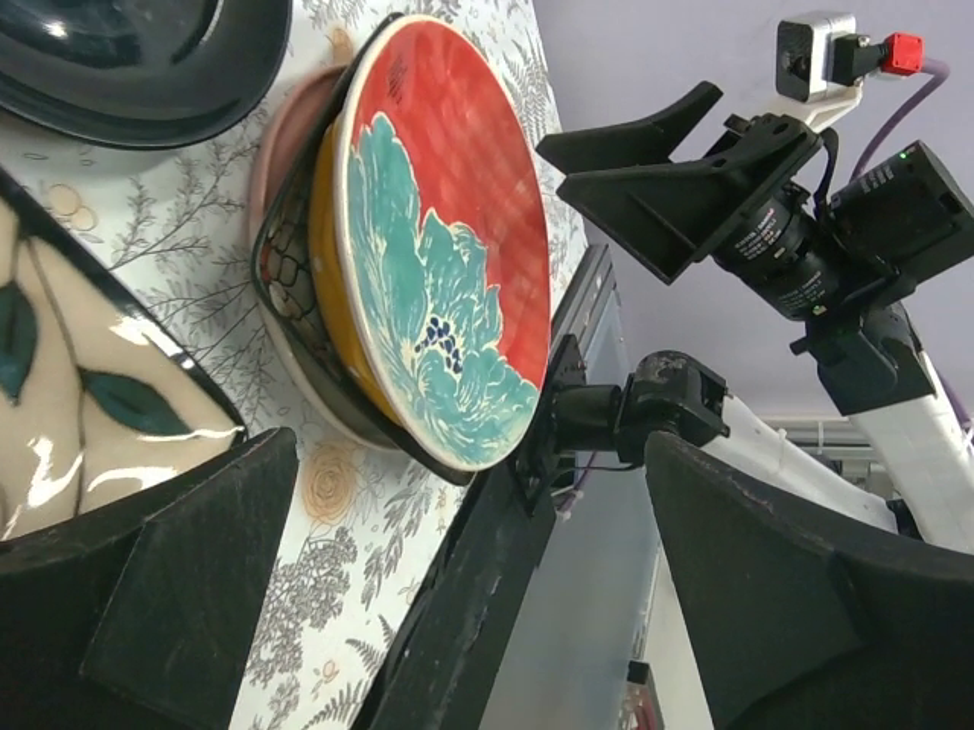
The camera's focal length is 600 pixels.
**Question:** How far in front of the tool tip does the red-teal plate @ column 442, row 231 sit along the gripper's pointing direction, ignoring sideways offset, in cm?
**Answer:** 16.6 cm

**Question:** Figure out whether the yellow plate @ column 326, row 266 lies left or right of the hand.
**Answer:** Left

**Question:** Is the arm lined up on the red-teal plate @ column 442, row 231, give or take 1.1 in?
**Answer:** No

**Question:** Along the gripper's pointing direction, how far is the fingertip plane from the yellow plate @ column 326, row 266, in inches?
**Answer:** 3.8 in

